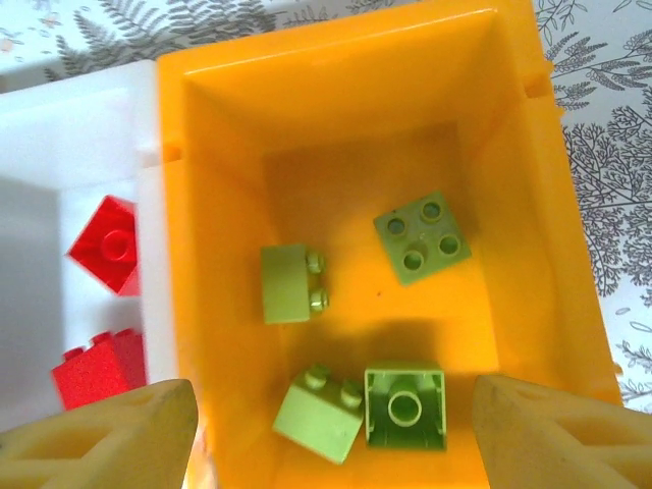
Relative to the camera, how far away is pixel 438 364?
0.577 feet

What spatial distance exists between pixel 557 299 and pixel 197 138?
122 mm

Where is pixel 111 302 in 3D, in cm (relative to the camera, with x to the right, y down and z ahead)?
(-11.6, 3.1, 21.0)

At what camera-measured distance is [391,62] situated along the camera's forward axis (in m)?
0.13

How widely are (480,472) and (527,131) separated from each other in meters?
0.12

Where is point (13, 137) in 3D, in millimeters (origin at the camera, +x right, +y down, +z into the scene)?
(-123, -42, 153)

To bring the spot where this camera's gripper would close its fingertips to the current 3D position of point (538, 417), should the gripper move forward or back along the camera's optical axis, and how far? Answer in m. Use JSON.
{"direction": "back", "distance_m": 0.024}

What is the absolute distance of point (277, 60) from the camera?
12.6 centimetres

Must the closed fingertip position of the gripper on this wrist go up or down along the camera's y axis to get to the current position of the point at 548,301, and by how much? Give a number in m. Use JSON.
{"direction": "up", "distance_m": 0.019}

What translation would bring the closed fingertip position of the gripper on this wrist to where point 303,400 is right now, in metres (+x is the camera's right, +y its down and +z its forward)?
(-0.011, 0.026, 0.062)

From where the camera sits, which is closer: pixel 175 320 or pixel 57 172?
pixel 175 320

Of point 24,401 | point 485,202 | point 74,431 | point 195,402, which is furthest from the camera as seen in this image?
point 24,401

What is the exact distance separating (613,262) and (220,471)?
18.0cm

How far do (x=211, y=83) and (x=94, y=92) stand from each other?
0.04 metres

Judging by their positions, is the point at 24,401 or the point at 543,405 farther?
the point at 24,401

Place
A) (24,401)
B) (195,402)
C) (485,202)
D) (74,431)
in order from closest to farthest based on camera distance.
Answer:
(74,431) < (195,402) < (485,202) < (24,401)

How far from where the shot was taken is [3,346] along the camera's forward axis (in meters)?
0.18

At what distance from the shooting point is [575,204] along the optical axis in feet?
0.36

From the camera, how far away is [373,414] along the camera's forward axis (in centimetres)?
16.2

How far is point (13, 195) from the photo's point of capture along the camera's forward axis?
196mm

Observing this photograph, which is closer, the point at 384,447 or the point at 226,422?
the point at 226,422

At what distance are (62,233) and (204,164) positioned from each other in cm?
13.3

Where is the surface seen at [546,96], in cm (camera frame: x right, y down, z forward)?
(6.2, -4.2, 11.2)

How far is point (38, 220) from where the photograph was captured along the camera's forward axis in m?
0.21

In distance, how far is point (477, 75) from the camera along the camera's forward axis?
138 mm

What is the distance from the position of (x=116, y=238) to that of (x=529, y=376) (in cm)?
17.1

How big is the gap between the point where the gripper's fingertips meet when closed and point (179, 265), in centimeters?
6.4
